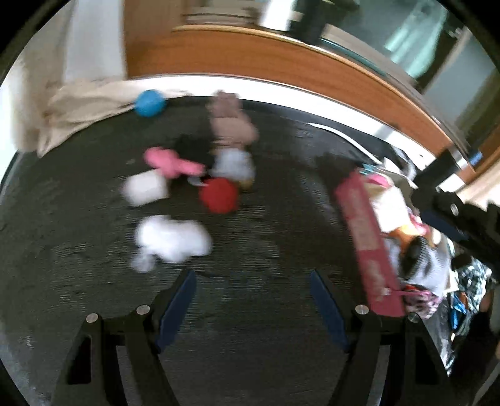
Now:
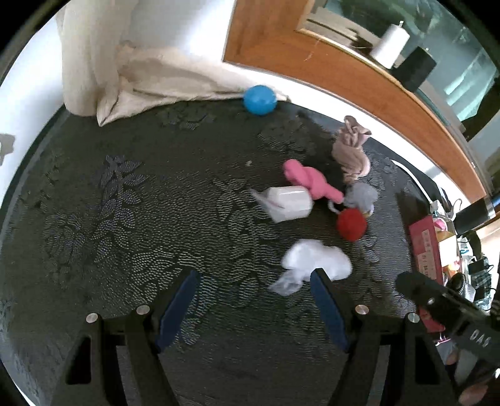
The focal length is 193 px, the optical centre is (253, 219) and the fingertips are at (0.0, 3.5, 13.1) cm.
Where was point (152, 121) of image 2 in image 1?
[72, 145]
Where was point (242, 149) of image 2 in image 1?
[130, 150]
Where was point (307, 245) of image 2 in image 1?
[151, 221]
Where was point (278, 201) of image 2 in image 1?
[131, 187]
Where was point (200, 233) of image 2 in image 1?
[87, 225]
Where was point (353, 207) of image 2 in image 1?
[220, 177]
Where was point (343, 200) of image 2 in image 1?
[207, 171]
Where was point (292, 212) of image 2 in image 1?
[142, 195]
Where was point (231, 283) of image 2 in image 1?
[105, 263]
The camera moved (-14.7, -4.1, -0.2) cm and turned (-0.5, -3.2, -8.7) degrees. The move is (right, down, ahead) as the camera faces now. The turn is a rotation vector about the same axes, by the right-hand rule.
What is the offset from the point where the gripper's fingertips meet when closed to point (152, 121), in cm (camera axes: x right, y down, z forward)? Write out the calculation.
Match in image 1: (72, 145)
Lens distortion: too large to triangulate
Estimated depth ≈ 23.4 cm
Right of the camera ≈ -15.2 cm
Down from the camera ≈ -14.7 cm
Offset = (right, down, depth) - fingertips = (-15.2, -14.7, 23.4) - (0.0, 3.5, 13.1) = (-15.2, -18.2, 10.3) cm
Is that point where the fingertips would close? no
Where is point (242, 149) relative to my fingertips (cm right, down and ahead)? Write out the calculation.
Match in image 1: (130, 150)
Lens distortion: too large to triangulate
Estimated depth ≈ 25.0 cm
Right of the camera ≈ -1.4 cm
Down from the camera ≈ -9.6 cm
Offset = (right, down, depth) - fingertips = (-1.4, -9.6, 25.0) - (0.0, 3.5, 13.1) = (-1.4, -13.1, 11.9) cm
Is that point where the fingertips would close? no
